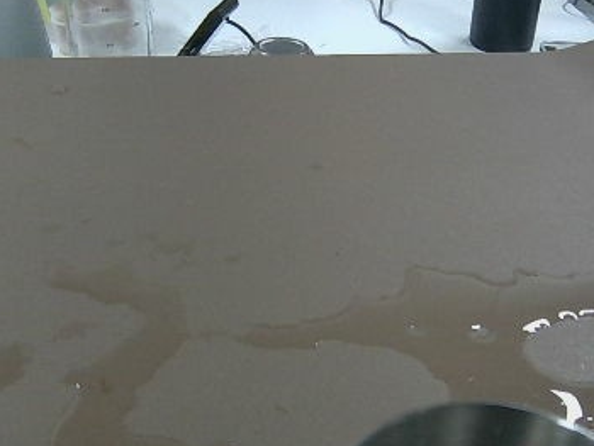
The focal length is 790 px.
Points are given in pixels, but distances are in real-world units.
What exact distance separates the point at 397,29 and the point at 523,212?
56.4cm

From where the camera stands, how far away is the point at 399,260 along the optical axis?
344 mm

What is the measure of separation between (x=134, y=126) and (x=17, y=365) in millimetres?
190

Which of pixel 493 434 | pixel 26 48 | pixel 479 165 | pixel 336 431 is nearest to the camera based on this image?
pixel 493 434

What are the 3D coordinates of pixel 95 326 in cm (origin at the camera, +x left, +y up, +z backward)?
(7.6, -3.9, -30.6)

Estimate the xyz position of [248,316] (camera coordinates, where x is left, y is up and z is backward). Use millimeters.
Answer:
(19, -37, -312)

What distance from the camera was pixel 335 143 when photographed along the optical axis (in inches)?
17.22

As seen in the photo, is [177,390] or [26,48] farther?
[26,48]

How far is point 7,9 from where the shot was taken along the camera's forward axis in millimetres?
552

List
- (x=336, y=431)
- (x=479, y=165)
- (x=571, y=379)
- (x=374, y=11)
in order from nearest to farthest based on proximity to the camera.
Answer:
(x=336, y=431) → (x=571, y=379) → (x=479, y=165) → (x=374, y=11)

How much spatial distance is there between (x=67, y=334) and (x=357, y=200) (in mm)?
151

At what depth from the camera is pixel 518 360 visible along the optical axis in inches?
11.43

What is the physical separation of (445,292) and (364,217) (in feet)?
0.212

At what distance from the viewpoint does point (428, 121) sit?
463 millimetres

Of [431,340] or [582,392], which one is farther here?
[431,340]

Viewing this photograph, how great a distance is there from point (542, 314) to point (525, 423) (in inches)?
7.76

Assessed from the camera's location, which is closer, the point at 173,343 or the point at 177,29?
the point at 173,343

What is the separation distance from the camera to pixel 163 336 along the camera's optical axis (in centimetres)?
30.2

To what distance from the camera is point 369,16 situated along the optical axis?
93.6cm

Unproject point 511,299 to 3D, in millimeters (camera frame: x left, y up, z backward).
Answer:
(-89, -32, -321)

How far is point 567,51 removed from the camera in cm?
55.6

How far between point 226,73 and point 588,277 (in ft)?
0.896

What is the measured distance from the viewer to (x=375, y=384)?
280 millimetres
